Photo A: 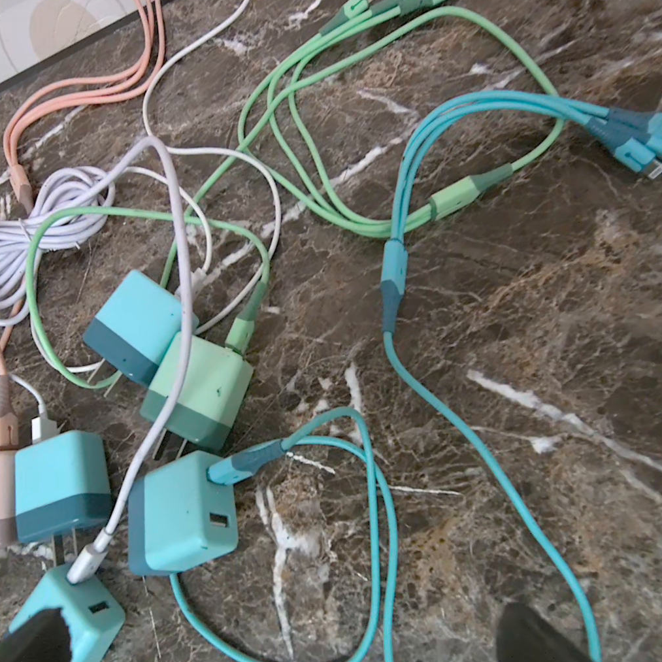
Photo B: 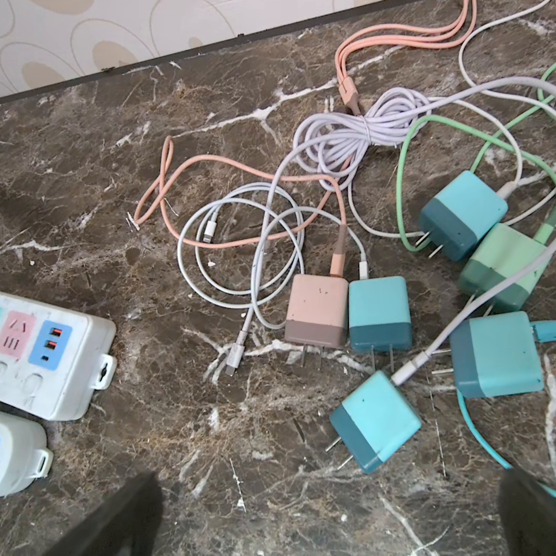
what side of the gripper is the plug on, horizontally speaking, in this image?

right

